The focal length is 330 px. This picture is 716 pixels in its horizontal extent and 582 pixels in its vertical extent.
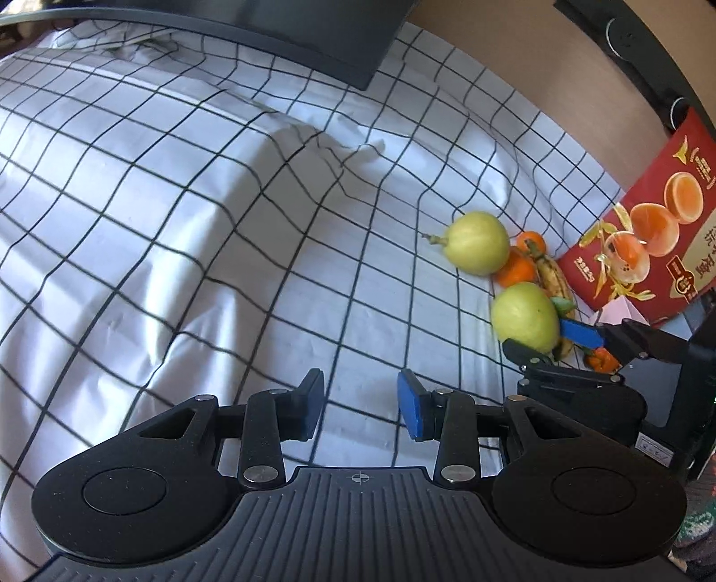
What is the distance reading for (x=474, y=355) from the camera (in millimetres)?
254

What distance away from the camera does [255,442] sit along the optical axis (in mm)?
70

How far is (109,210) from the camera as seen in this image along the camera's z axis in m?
0.165

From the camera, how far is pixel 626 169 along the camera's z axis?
0.360m

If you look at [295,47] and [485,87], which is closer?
[295,47]

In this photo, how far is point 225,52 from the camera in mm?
300

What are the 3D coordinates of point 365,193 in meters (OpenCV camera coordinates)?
(0.007, -0.099, 0.316)

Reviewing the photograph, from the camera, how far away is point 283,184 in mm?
241

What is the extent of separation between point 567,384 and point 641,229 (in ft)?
1.118

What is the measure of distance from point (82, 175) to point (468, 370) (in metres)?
0.318

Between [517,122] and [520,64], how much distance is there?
83mm

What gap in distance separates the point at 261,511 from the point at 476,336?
0.249 m

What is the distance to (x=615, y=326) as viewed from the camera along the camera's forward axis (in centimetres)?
20.7

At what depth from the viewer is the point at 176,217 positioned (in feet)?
0.577

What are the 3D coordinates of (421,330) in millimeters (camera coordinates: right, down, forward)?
(47, 26, 245)

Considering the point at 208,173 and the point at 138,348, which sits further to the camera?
the point at 208,173

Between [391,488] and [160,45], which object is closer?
[391,488]
